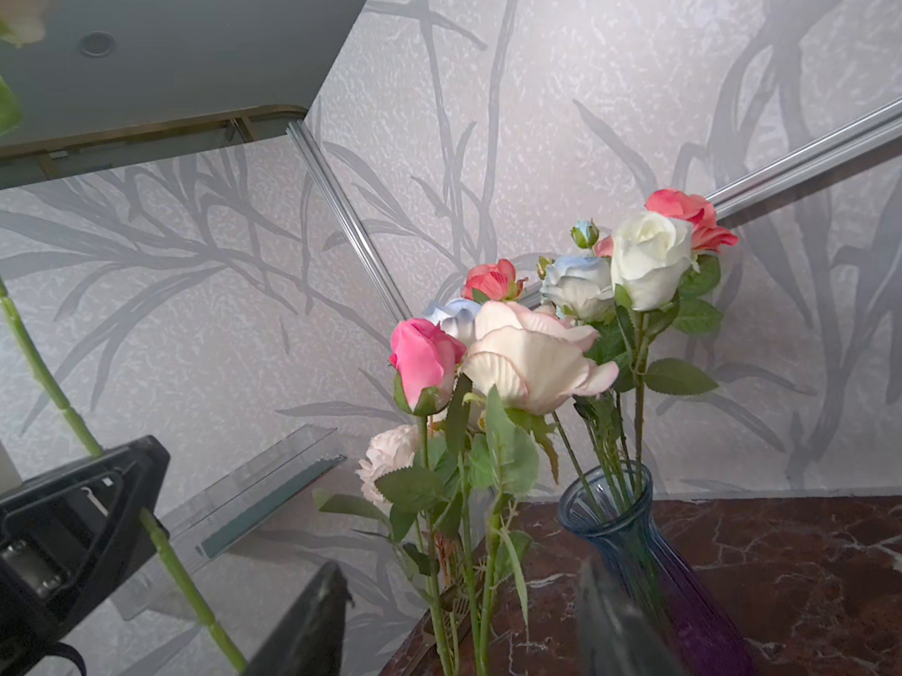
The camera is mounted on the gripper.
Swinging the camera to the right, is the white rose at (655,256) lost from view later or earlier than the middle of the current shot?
later
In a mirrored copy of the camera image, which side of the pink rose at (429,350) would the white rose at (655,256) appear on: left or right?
left
